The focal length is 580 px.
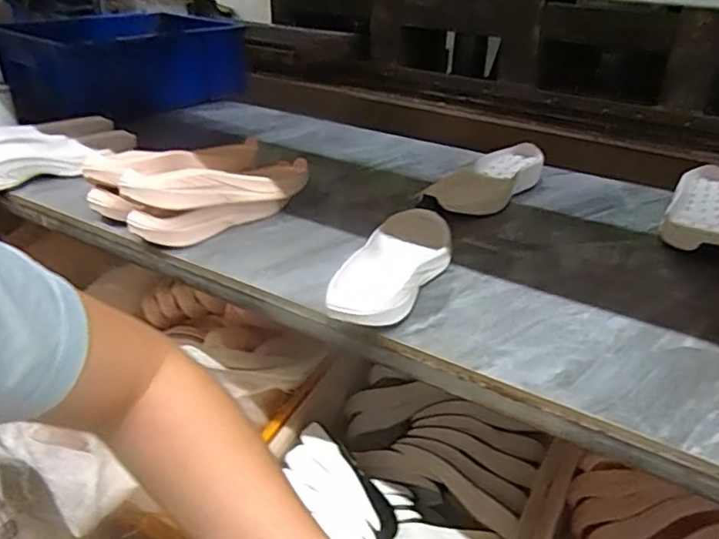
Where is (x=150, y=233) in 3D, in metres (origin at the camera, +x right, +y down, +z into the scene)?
(-0.277, -0.048, 0.786)

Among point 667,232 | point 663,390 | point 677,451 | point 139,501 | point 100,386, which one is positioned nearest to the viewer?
point 100,386

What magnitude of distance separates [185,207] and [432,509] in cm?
65.6

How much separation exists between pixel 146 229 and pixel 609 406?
1.984 feet

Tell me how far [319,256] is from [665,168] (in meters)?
1.238

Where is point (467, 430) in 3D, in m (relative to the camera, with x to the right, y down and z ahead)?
(0.209, 0.311, 1.108)

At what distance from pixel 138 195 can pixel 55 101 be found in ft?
2.309

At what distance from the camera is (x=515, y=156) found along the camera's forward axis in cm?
104.6

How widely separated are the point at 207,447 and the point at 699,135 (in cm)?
200.9

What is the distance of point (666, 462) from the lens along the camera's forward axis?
0.495m

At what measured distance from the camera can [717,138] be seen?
1.805m

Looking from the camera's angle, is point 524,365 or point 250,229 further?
point 250,229

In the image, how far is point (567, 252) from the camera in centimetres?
85.8

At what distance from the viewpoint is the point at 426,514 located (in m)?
1.004

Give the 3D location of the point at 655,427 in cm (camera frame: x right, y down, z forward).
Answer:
(26.5, 14.2, 50.5)

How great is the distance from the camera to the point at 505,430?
1.111 m

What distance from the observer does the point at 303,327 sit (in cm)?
70.3

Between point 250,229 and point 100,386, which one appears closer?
point 100,386

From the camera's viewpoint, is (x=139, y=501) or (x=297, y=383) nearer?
(x=139, y=501)

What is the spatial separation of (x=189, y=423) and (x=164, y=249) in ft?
1.525

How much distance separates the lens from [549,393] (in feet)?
1.805

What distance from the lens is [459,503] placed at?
1.016 meters

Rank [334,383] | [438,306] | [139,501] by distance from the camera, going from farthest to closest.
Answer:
[334,383] > [139,501] > [438,306]
